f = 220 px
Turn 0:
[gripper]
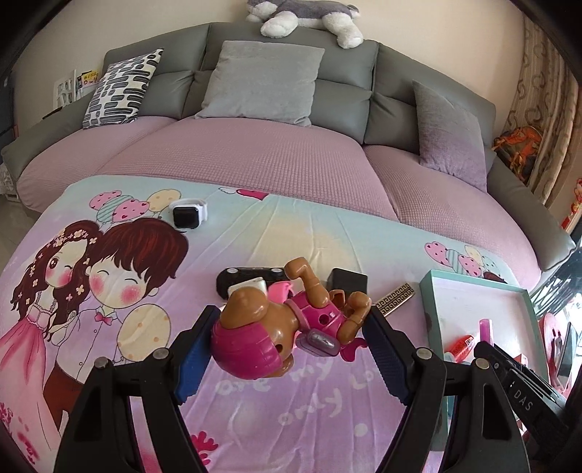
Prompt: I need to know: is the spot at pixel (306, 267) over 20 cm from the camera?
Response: No

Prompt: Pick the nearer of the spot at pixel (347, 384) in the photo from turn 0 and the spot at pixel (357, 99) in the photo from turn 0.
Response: The spot at pixel (347, 384) in the photo from turn 0 is closer to the camera.

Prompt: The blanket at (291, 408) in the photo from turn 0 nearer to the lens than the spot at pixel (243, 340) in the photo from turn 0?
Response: No

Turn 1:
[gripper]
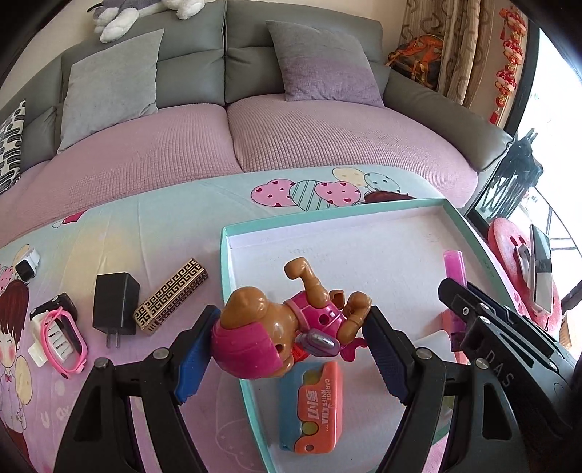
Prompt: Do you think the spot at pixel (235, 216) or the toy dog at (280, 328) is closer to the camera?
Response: The toy dog at (280, 328), it seems.

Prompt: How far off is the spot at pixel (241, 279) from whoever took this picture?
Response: That's 19.6 cm.

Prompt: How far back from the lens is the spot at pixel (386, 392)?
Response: About 14.1 cm from the camera.

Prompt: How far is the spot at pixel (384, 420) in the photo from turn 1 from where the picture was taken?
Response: Roughly 12.7 cm from the viewpoint.

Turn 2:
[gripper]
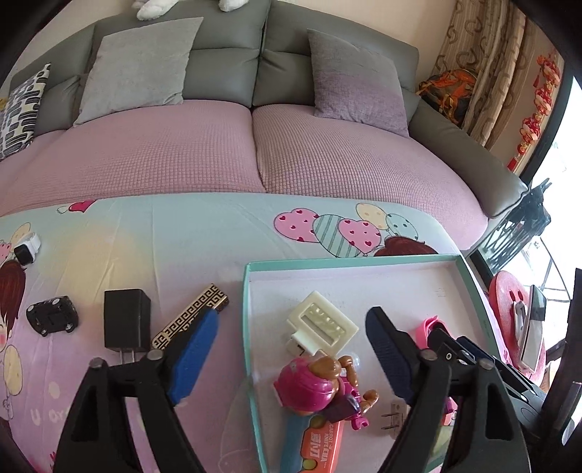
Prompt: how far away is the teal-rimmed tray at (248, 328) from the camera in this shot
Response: I'd estimate 17.0 cm.

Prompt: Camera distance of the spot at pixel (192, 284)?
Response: Looks like 19.8 cm.

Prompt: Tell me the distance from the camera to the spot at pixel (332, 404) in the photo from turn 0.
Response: It's about 16.5 cm away.

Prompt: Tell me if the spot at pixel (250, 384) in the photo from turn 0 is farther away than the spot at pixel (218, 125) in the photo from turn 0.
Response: No

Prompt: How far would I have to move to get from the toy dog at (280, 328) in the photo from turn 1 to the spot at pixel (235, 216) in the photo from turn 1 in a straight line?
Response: Somewhere around 18.0 cm.

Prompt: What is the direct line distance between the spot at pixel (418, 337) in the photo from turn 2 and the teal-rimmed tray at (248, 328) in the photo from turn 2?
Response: Best guess: 16.6 cm.

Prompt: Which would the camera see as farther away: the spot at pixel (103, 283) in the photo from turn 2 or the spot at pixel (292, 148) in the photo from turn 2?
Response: The spot at pixel (292, 148) in the photo from turn 2 is deeper.

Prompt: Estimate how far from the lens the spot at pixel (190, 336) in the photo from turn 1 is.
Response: Somewhere near 8.3 cm.

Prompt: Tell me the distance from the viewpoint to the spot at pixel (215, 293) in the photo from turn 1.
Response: I'd estimate 18.8 cm.

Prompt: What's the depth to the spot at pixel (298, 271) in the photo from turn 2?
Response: It's roughly 21.0 cm from the lens.

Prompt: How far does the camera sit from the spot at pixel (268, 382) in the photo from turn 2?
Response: Approximately 15.9 cm.

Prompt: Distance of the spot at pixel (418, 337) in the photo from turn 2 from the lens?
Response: Estimated at 18.8 cm.

